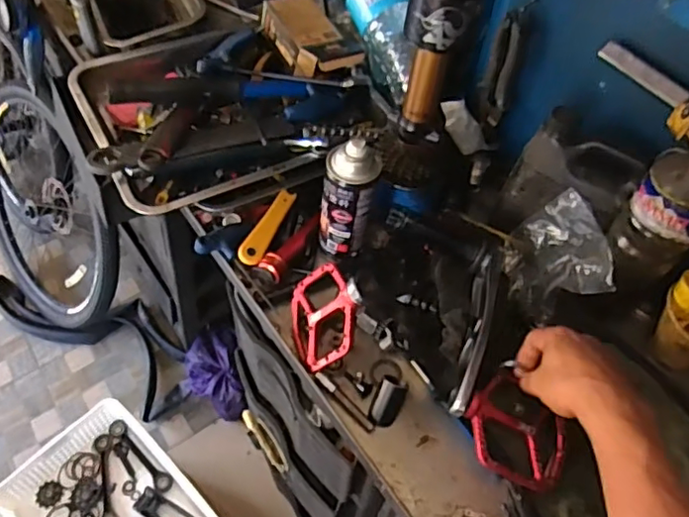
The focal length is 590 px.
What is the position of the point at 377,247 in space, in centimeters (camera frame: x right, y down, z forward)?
(4.2, -1.5, 77.7)

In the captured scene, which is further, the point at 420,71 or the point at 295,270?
the point at 295,270

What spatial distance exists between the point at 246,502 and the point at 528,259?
989 mm

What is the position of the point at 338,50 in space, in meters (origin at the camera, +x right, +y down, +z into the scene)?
(-0.010, -0.290, 0.807)

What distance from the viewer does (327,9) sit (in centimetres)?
95.2

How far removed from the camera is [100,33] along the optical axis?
0.97 meters

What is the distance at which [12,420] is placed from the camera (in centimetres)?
146.8

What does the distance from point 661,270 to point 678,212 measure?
0.11m

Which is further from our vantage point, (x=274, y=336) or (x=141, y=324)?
(x=141, y=324)

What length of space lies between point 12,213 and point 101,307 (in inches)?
21.94

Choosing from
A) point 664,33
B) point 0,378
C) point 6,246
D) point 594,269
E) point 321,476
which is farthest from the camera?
point 6,246

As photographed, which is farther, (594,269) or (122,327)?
(122,327)

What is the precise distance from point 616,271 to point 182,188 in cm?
52.6

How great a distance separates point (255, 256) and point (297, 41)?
1.042 feet

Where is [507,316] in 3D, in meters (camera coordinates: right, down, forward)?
(0.200, 0.071, 0.745)

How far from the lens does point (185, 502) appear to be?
1.00 meters

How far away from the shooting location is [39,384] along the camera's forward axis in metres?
1.53

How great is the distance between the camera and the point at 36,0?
1.06m

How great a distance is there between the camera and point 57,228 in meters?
1.57

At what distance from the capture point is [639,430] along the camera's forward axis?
0.47 meters

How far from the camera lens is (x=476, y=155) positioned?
2.797 feet

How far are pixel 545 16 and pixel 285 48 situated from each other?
35.7cm

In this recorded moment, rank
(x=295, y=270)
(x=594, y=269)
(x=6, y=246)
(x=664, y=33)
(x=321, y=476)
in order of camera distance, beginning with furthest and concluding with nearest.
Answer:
1. (x=6, y=246)
2. (x=321, y=476)
3. (x=295, y=270)
4. (x=594, y=269)
5. (x=664, y=33)
